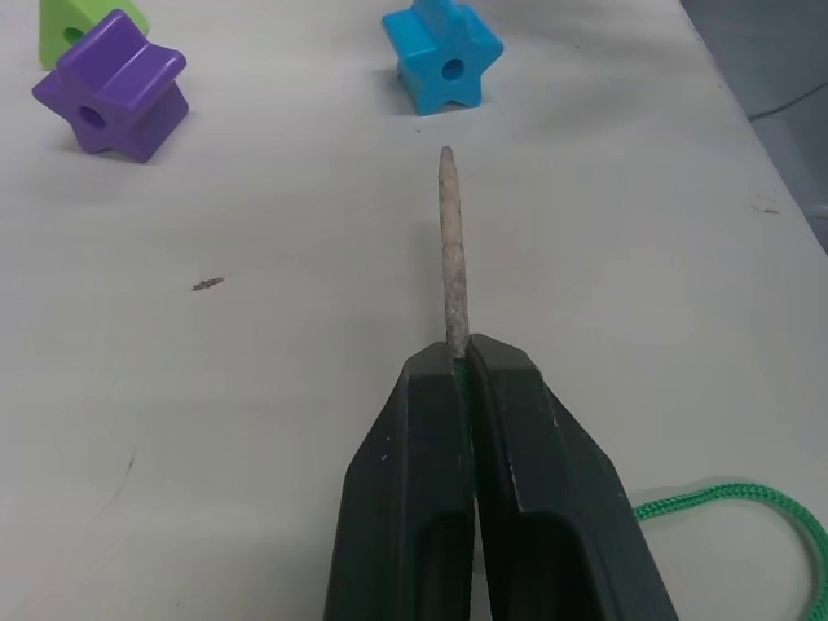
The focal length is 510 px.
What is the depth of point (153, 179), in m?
0.15
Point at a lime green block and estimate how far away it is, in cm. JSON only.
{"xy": [67, 20], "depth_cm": 16.6}
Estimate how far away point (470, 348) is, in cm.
8.6
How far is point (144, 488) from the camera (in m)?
0.10
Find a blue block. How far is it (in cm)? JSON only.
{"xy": [444, 44], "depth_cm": 15.0}
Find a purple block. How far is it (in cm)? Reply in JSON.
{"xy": [113, 87], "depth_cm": 14.0}
